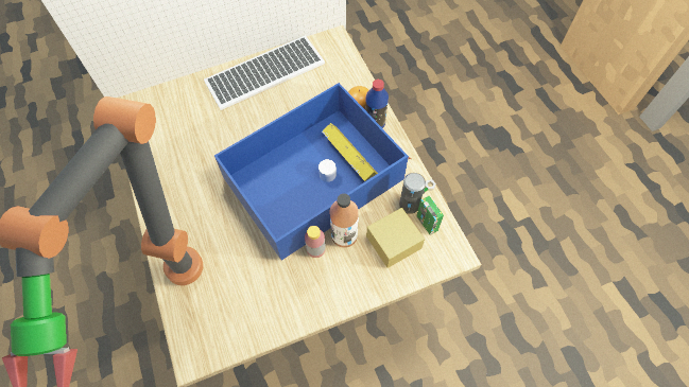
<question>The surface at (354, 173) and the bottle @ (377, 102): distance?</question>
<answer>0.20 metres.</answer>
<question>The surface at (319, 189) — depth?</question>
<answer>1.42 metres.</answer>
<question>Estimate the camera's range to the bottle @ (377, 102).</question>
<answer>1.39 metres.</answer>
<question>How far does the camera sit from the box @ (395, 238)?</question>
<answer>1.28 metres.</answer>
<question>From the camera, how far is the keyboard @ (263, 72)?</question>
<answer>1.59 metres.</answer>
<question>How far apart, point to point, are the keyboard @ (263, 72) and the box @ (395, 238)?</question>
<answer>0.68 metres.</answer>
